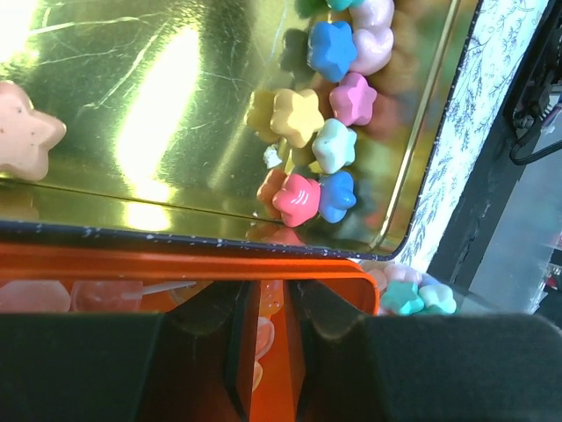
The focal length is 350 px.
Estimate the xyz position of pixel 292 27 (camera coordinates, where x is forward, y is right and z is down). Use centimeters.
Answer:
(13.8, 0.8, -7.5)

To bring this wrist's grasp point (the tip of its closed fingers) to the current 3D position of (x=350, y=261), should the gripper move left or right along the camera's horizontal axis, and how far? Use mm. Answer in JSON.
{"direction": "right", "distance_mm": 28}

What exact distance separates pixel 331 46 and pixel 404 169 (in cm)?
5.7

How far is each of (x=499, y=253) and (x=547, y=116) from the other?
0.167m

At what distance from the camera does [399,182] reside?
0.473 feet

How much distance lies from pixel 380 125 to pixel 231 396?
0.126 m

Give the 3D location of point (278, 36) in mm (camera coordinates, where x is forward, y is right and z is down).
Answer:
(136, 2, -71)

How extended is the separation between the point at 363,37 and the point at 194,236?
111mm

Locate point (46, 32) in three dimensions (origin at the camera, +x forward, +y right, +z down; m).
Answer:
(0.094, -0.063, -0.050)

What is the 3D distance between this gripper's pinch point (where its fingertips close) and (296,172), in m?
0.039

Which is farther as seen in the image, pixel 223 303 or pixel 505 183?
pixel 505 183

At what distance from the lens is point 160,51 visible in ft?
0.368

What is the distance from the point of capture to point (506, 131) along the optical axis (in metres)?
0.330

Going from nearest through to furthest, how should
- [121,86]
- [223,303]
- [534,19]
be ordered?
[223,303]
[121,86]
[534,19]

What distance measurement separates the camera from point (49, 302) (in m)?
0.102

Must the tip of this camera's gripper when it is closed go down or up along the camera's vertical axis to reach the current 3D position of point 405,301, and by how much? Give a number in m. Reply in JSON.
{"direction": "down", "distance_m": 0.031}

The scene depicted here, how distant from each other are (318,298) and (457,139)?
239mm

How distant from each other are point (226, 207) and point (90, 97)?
0.199 ft

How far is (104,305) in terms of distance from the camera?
109 millimetres

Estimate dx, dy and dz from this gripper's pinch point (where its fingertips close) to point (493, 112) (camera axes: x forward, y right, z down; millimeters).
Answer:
(150, 194, -108)

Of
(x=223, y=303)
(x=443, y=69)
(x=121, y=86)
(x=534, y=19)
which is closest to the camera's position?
(x=223, y=303)

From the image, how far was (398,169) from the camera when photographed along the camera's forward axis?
5.71 inches

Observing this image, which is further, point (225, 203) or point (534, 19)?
point (534, 19)

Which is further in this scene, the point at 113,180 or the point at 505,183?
the point at 505,183

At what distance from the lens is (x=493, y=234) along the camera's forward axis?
1.284 feet

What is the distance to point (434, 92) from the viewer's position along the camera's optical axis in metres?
0.139

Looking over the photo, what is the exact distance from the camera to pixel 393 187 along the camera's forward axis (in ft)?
0.476
